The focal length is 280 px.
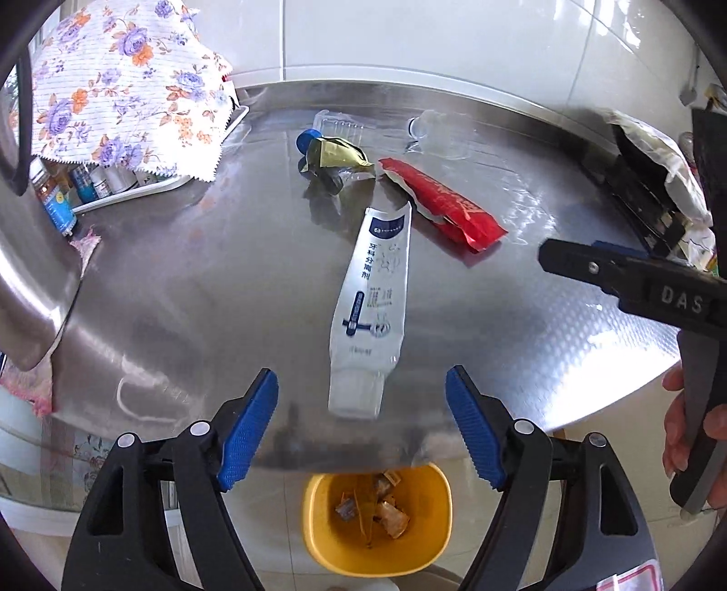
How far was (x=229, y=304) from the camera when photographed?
170 millimetres

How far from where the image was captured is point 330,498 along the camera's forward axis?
453 millimetres

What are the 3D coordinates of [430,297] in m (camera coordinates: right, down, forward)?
(0.046, -0.001, 0.185)

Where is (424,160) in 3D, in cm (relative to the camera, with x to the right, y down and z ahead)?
(7.4, -16.5, 29.8)

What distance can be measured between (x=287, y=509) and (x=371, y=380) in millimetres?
841

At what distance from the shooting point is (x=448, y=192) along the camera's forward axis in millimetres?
234

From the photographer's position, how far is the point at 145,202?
23.3cm

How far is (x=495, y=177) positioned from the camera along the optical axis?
0.298m

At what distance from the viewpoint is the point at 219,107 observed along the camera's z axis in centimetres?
25.7

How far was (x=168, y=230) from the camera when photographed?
0.682ft

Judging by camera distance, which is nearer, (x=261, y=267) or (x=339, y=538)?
(x=261, y=267)

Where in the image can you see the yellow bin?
(318, 541)

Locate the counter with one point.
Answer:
[205, 291]

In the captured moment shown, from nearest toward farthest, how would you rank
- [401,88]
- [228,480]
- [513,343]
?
1. [228,480]
2. [513,343]
3. [401,88]

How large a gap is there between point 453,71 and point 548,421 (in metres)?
0.537

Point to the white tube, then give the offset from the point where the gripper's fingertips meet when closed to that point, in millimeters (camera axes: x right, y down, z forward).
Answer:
(371, 296), offset (6, -36, 41)

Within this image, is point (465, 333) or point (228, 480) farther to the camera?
point (465, 333)

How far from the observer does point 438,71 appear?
361 millimetres

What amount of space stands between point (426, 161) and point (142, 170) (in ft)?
1.050

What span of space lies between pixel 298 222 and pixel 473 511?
38.50 inches
